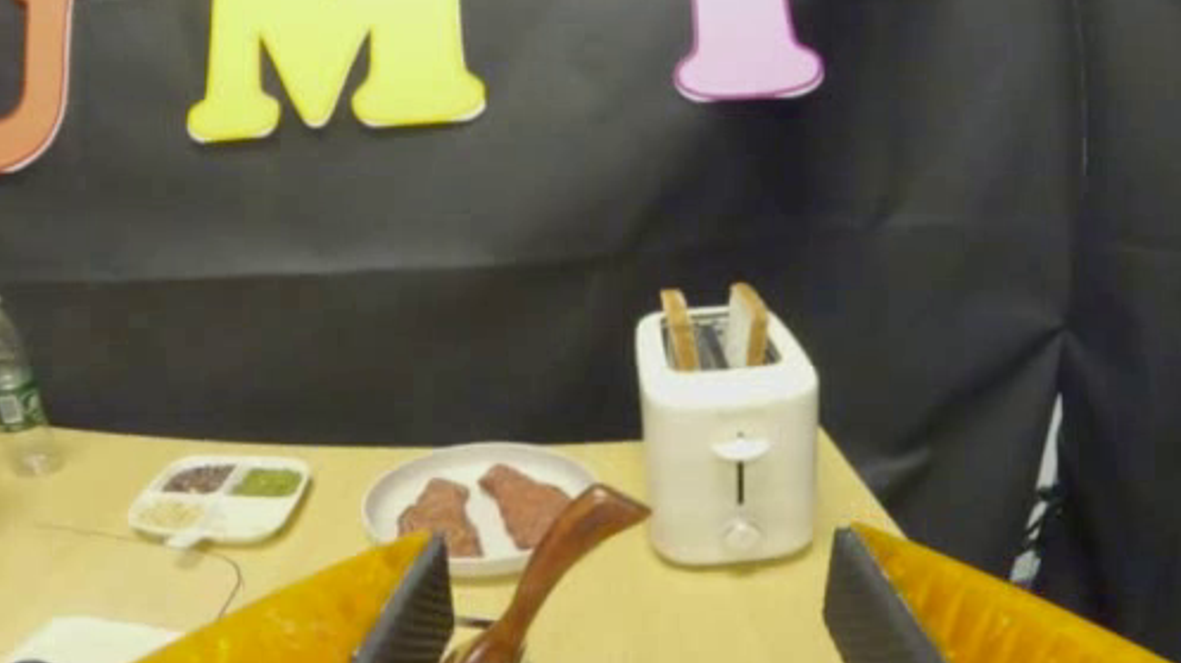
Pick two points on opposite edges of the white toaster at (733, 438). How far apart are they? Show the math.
Physical span ~ 12.0 cm
Opposite edges: (645, 438), (813, 438)
Apparent span = 813 - 645 = 168 px
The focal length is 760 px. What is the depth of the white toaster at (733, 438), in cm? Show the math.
Distance from the camera = focal length * physical span / apparent span = 760 * 12.0 / 168 = 54.3 cm
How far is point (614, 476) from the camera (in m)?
0.69
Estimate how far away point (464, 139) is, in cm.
82.9
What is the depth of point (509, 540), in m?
0.57
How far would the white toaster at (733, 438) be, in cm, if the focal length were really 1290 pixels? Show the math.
Distance from the camera = focal length * physical span / apparent span = 1290 * 12.0 / 168 = 92.1 cm
